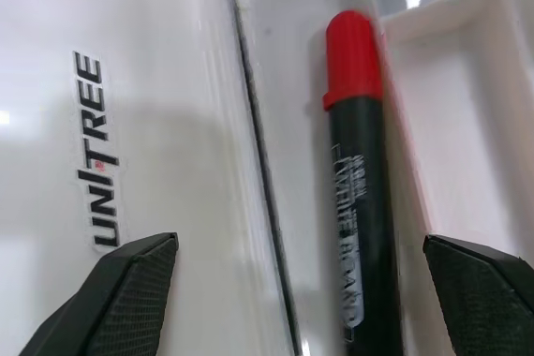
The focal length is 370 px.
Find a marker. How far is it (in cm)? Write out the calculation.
Position in the image: (352, 102)
Endpoints: (338, 213), (390, 208)
Span in the image = √((390 − 338)² + (213 − 208)²) = 52 px
Actual span ≈ 1.6 cm
Depth = focal length × actual span ÷ span in the image = 370 × 1.6 ÷ 52 = 11.4 cm
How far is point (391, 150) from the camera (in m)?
0.119
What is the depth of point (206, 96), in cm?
12.0
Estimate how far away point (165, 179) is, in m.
0.105
